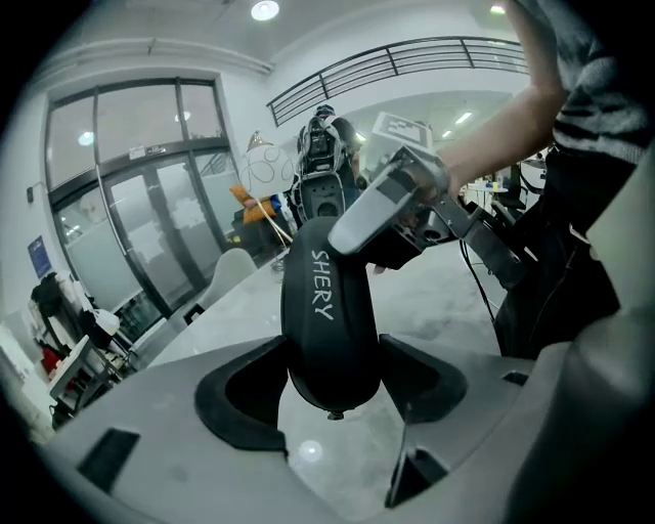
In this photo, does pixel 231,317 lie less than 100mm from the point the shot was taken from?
nope
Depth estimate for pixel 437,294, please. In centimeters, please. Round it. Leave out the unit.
25
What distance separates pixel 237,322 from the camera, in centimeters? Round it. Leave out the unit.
32
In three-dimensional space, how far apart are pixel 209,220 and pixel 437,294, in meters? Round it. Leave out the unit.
3.44
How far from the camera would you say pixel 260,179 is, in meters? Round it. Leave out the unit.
0.29
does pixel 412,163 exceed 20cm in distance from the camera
nope
